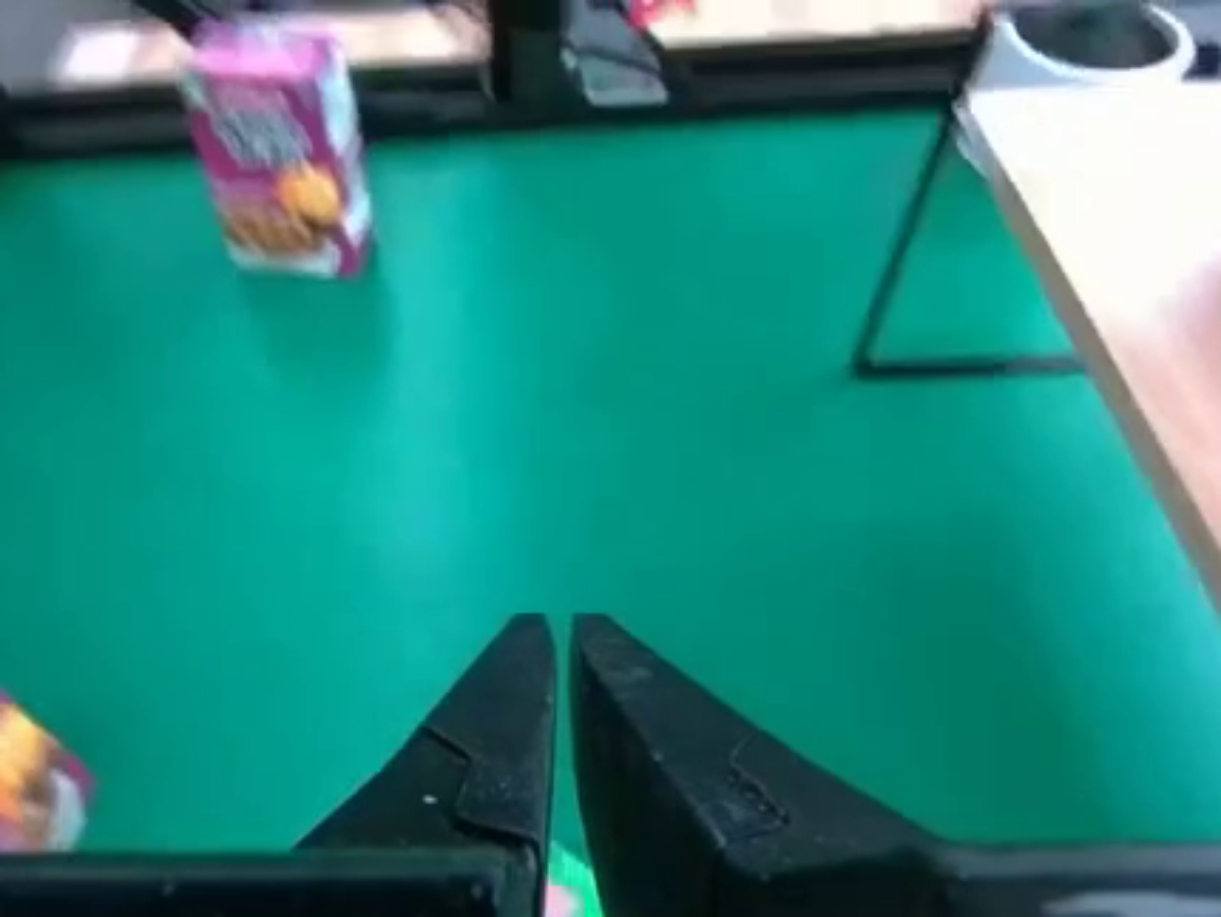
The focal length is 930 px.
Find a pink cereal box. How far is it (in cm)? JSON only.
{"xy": [271, 97], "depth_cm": 44.3}
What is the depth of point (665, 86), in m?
0.599
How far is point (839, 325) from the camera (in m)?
0.481
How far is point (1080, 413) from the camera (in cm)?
43.5
